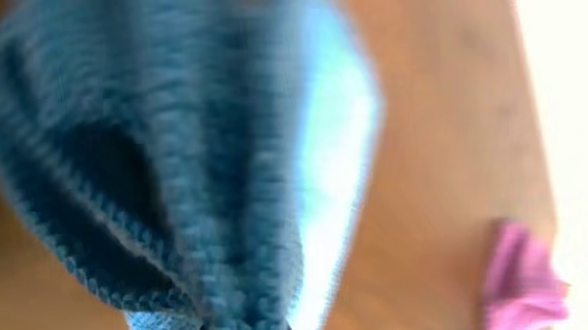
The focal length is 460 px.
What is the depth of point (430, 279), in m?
0.378
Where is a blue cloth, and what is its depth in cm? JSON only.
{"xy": [176, 107], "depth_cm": 11.2}
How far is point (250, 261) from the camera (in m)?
0.086
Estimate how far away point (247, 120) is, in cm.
11.6
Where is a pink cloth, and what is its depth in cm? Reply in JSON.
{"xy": [525, 289], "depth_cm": 48.0}
